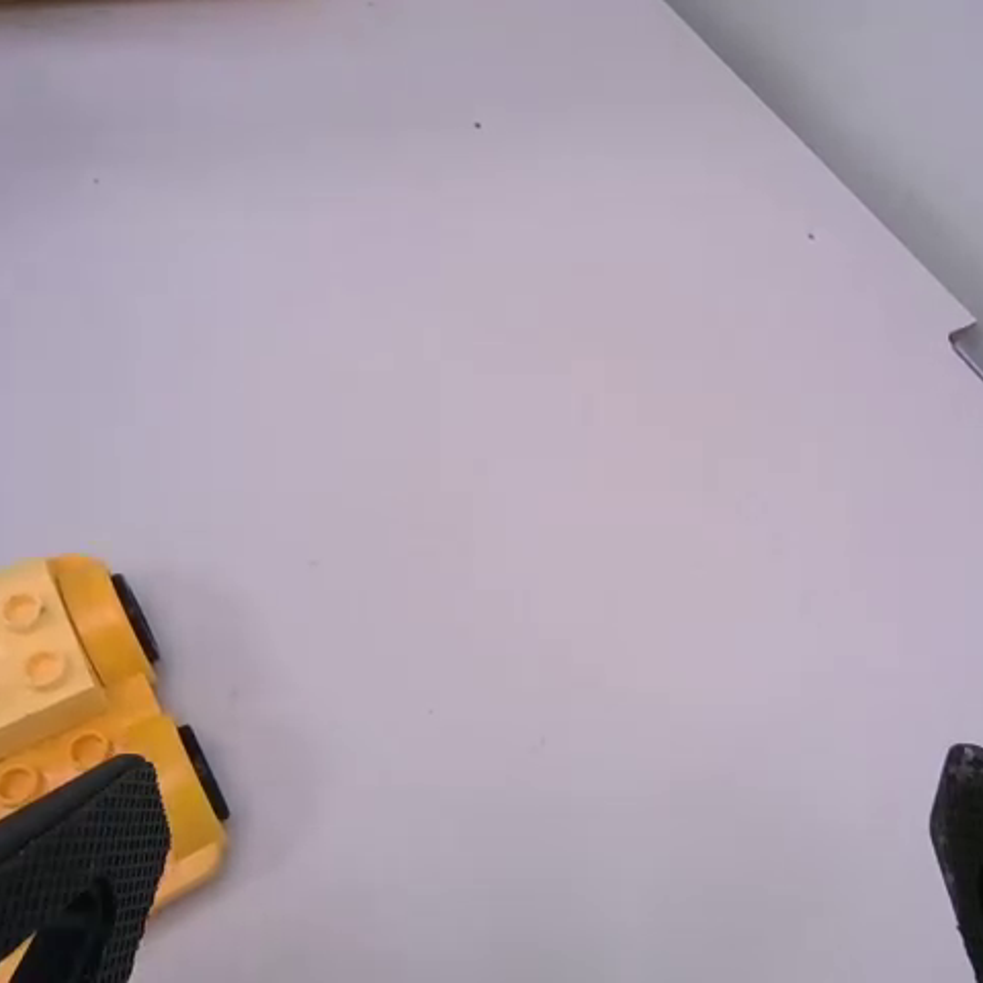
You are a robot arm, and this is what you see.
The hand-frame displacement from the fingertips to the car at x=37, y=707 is 0.115 meters left, 0.048 meters down and 0.071 meters forward.
